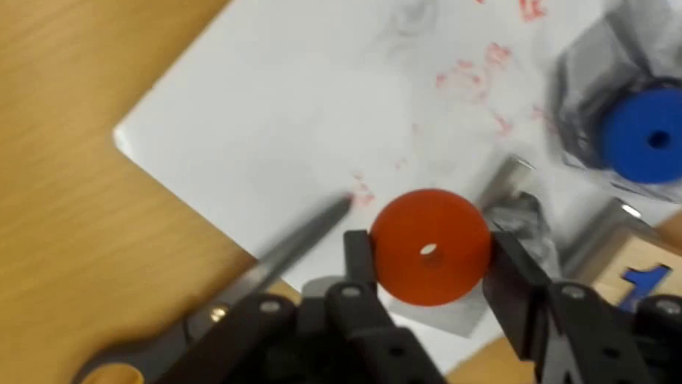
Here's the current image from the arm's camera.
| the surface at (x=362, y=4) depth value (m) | 0.20 |
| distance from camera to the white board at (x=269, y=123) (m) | 0.22 |
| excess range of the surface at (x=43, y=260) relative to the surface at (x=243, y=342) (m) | 0.14 |
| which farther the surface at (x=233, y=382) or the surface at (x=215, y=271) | surface at (x=215, y=271) |
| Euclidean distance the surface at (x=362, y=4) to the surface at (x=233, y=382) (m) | 0.15 |
